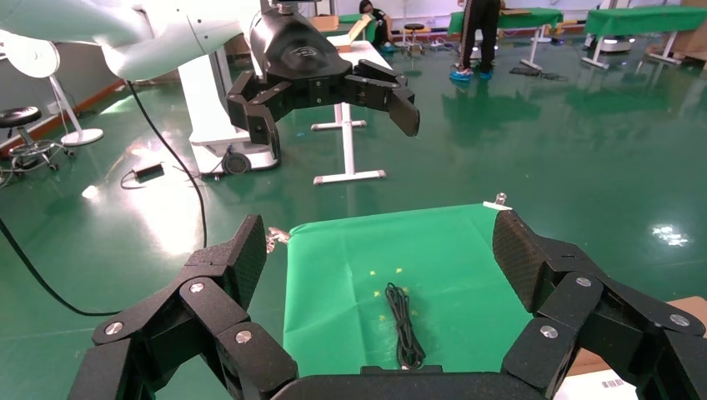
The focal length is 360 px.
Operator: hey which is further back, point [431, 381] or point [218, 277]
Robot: Point [218, 277] is the farther one.
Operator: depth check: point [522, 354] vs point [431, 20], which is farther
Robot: Point [431, 20], by depth.
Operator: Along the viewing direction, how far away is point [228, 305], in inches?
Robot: Roughly 3.6 inches from the viewpoint.
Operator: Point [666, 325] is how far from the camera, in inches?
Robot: It's about 3.3 inches away.
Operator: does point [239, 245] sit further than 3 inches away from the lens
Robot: Yes.
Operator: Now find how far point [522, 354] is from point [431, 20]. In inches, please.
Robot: It's about 206.8 inches.
